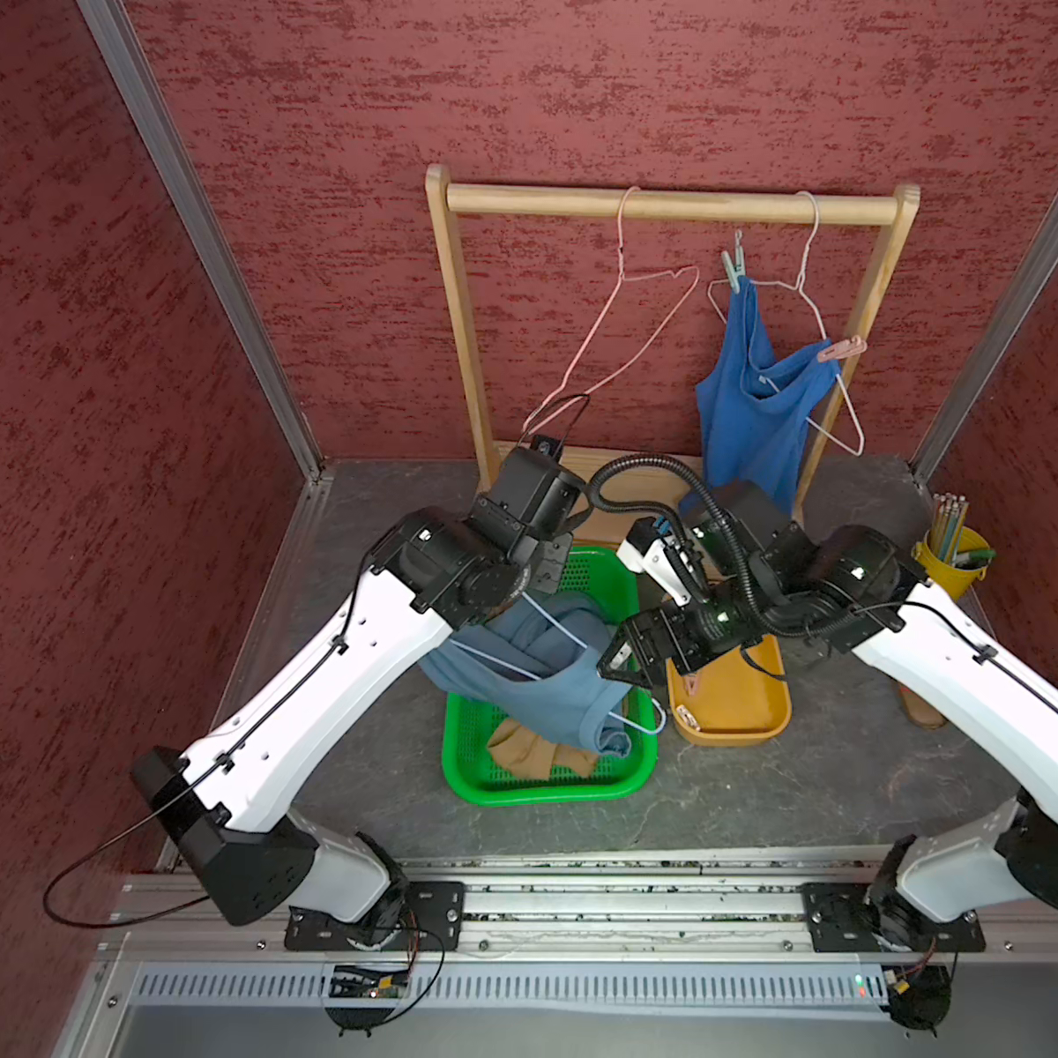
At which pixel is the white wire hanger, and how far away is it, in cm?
(859, 451), 74.4 cm
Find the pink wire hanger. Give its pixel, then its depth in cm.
(694, 269), 94.6 cm
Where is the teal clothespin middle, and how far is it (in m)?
(736, 273), 0.867 m
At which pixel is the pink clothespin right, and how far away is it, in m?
(851, 347), 0.729 m
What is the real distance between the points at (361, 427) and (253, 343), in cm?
23.3
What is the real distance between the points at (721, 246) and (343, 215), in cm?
54.0
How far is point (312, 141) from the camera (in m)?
0.824
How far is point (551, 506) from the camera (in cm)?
51.6
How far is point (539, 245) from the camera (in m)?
0.923
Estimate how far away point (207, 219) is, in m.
0.887
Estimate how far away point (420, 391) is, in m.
1.133
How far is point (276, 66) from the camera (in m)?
0.761
